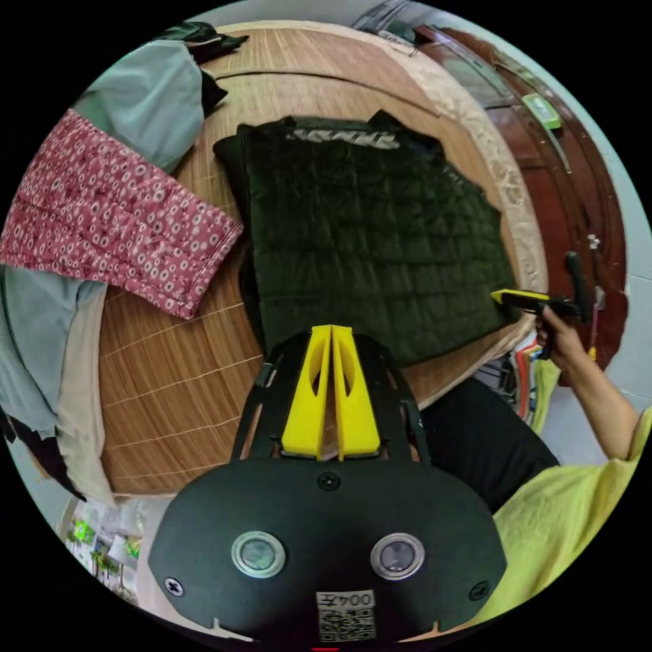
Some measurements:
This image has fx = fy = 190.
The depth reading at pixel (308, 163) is 6.5 inches.
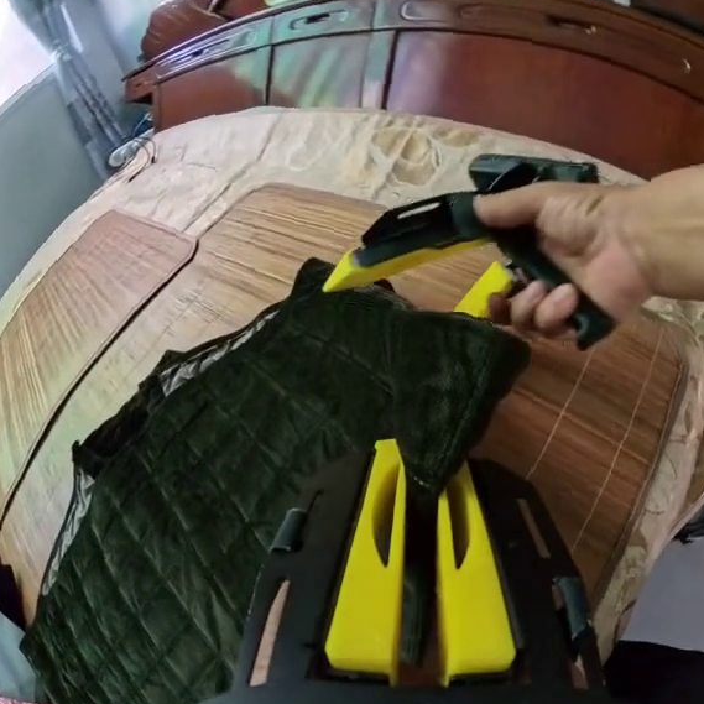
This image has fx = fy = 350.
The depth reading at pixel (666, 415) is 9.5 inches.
